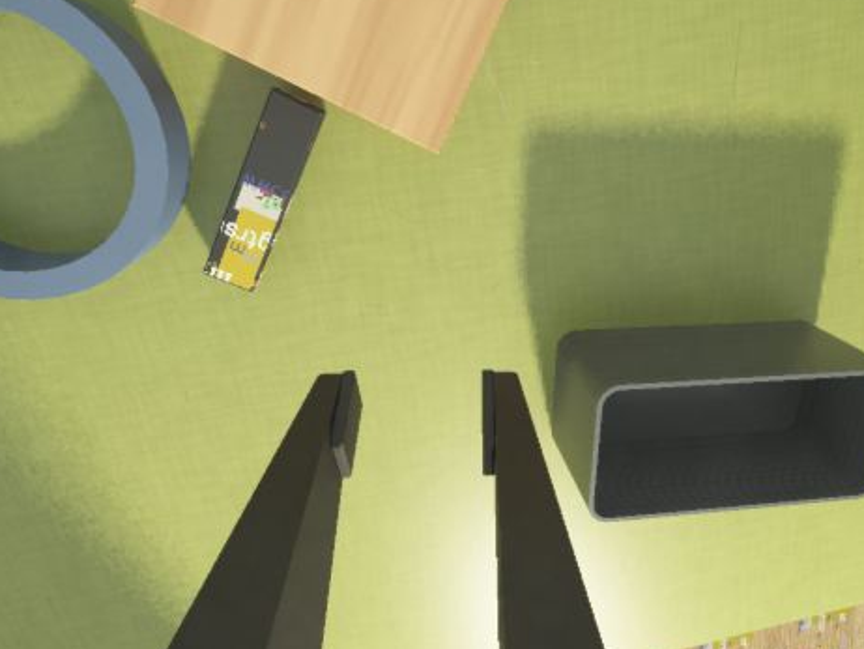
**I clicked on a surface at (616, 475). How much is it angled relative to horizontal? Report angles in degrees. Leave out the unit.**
90

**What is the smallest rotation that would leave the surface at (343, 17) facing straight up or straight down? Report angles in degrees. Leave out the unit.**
0

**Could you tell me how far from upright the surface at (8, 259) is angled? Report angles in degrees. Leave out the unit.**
0

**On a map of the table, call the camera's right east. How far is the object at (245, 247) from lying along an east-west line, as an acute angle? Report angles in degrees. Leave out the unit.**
65

